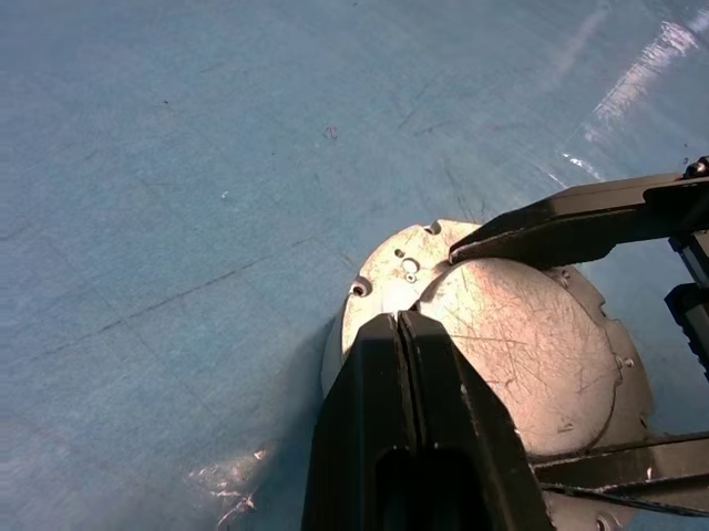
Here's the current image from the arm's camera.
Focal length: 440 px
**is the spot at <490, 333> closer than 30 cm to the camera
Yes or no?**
Yes

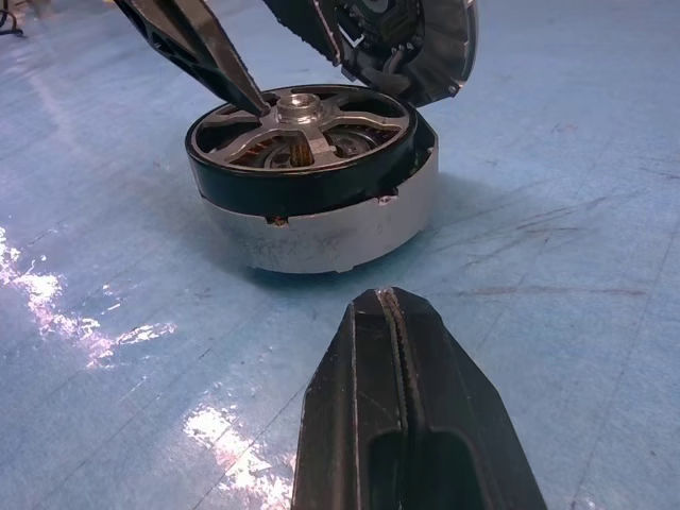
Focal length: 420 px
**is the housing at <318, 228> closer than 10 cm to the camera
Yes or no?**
No

